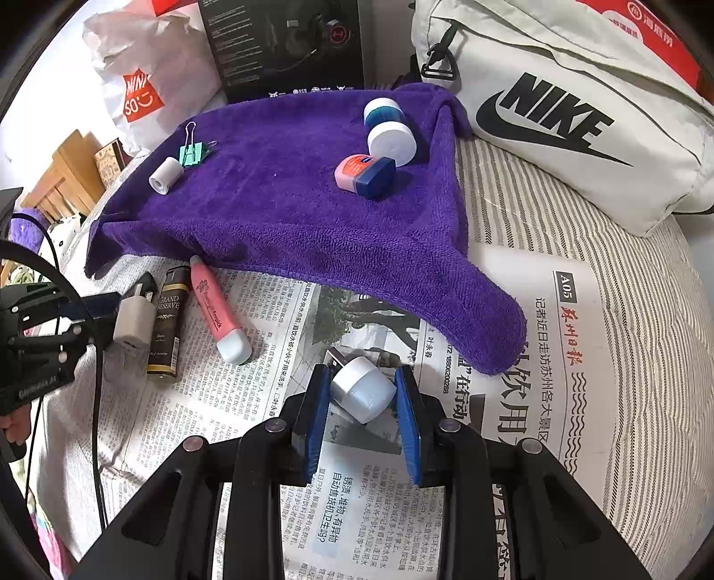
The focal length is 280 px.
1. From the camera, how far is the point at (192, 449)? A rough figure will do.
59 mm
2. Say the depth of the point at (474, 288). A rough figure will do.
110 mm
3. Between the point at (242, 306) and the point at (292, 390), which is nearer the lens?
the point at (292, 390)
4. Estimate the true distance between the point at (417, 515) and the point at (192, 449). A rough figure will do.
96 mm
